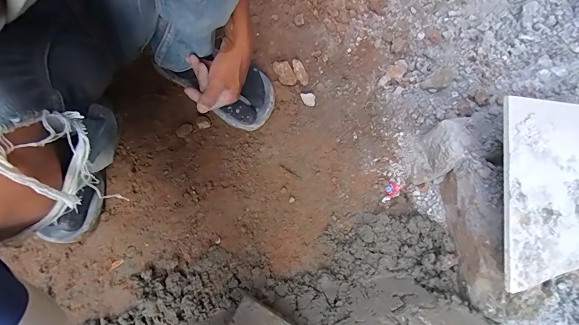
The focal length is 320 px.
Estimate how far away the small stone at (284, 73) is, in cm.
62.0
